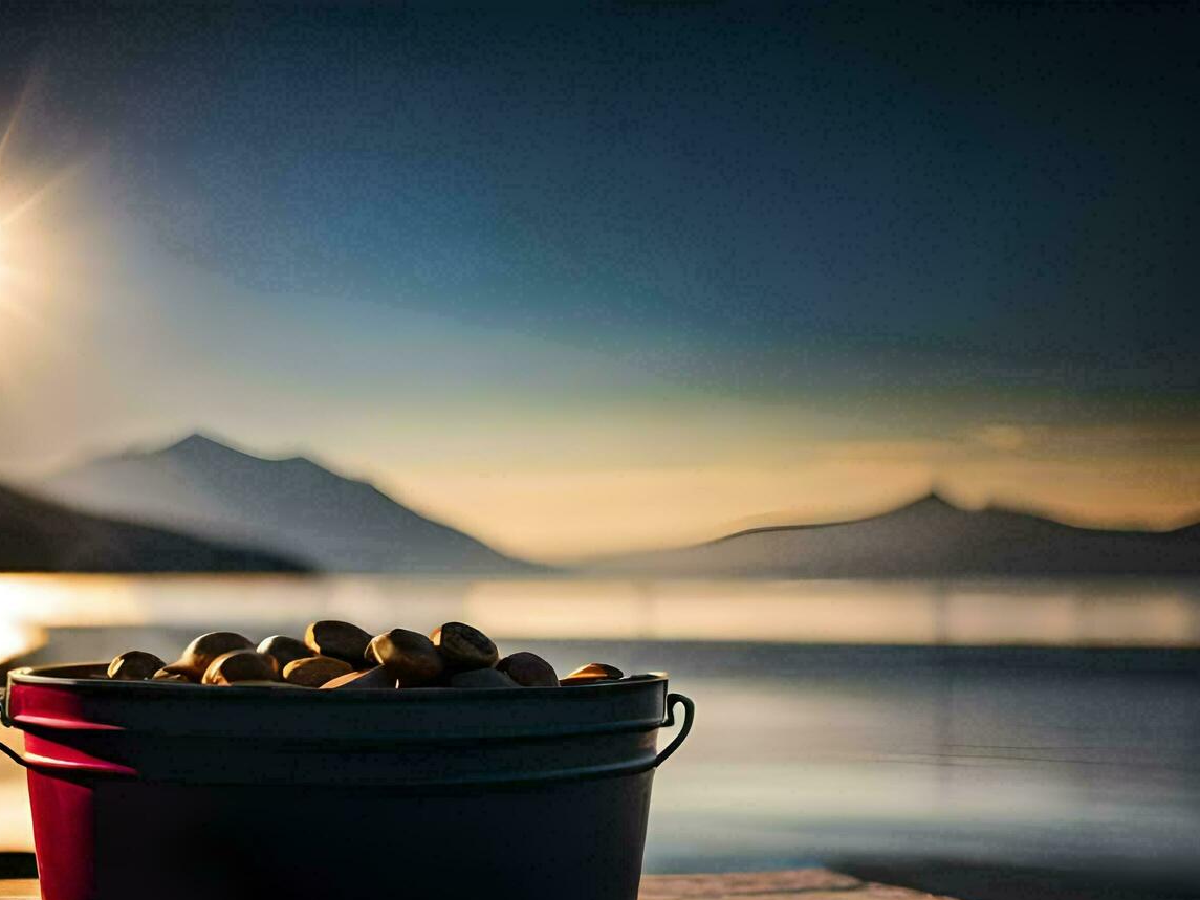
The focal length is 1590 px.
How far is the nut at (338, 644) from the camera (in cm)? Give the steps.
Edges: (304, 638), (369, 664)
Real span ≈ 9.6 cm
Span in the image = √((369 - 304)² + (664 - 638)²) = 70 px
Depth = focal length · real span / span in the image = 1590 · 9.6 / 70 = 218.1 cm
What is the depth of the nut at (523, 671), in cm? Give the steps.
Edges: (494, 667), (553, 668)
Real span ≈ 7.8 cm
Span in the image = √((553 - 494)² + (668 - 667)²) = 59 px
Depth = focal length · real span / span in the image = 1590 · 7.8 / 59 = 210.2 cm
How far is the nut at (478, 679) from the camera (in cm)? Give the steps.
Edges: (447, 683), (518, 683)
Real span ≈ 8.9 cm
Span in the image = 518 - 447 = 71 px
Depth = focal length · real span / span in the image = 1590 · 8.9 / 71 = 199.3 cm
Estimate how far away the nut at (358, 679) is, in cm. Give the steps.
Edges: (322, 684), (397, 684)
Real span ≈ 9.4 cm
Span in the image = 397 - 322 = 75 px
Depth = focal length · real span / span in the image = 1590 · 9.4 / 75 = 199.3 cm
